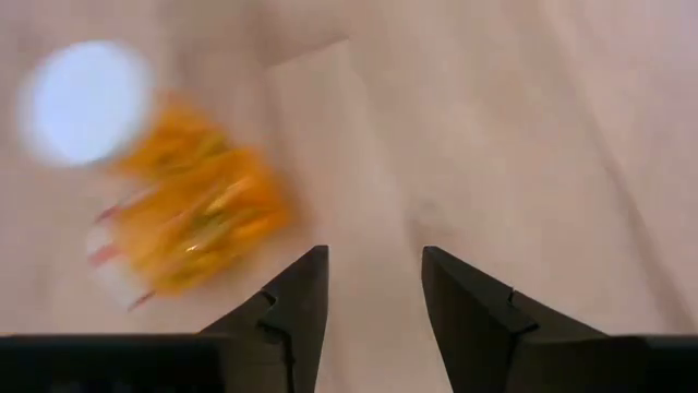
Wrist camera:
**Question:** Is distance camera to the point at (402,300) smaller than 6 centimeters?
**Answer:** nope

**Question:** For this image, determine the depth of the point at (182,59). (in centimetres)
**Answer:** 18.6

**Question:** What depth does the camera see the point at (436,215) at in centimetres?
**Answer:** 15.2

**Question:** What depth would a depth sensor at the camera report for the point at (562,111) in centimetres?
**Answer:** 15.1

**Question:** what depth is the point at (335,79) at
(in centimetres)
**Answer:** 17.0

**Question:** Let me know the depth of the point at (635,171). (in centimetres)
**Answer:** 14.3

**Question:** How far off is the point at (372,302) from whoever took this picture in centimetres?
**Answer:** 15.0

